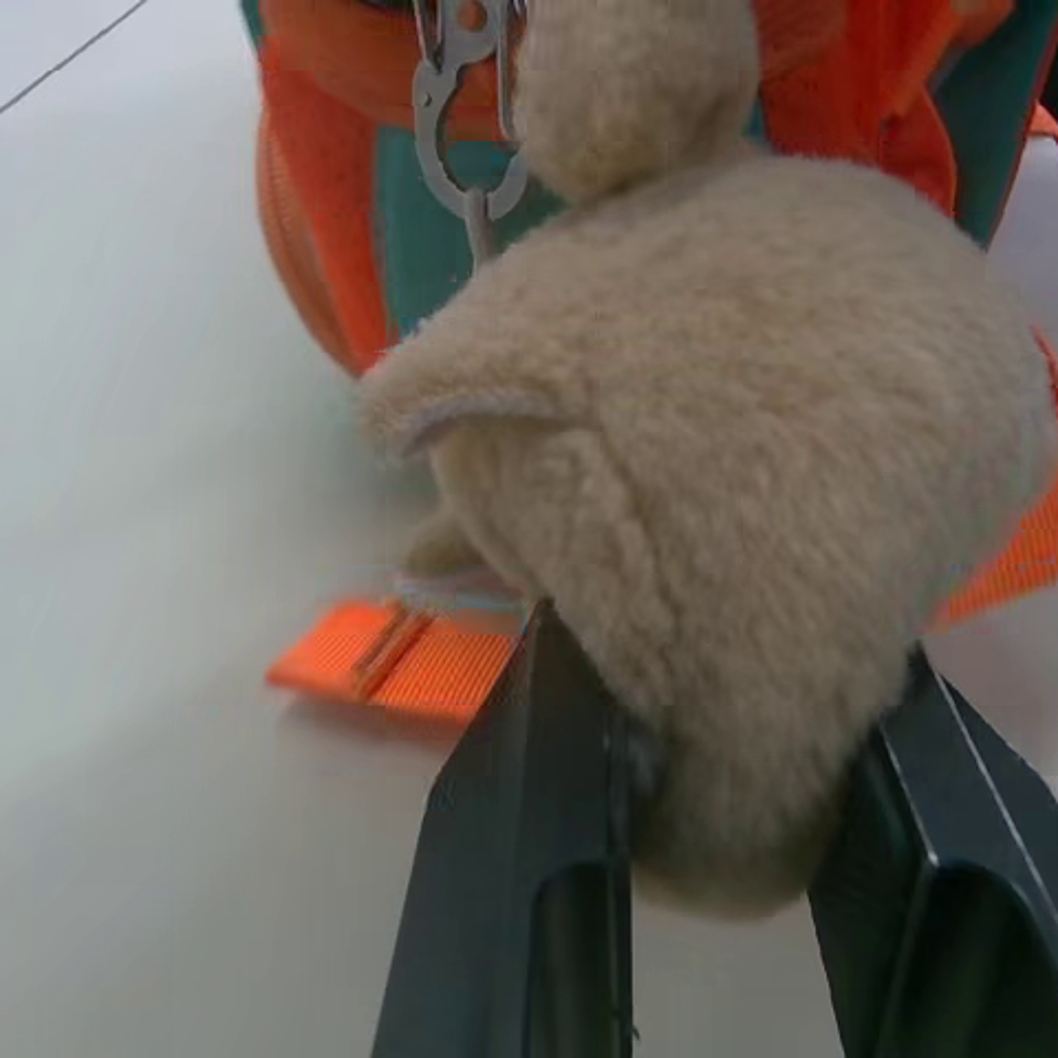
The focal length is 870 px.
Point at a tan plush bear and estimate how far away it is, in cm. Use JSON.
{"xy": [743, 510], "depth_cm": 6.3}
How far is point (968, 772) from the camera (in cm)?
6.4
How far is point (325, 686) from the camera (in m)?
0.15
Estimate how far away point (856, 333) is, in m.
0.07
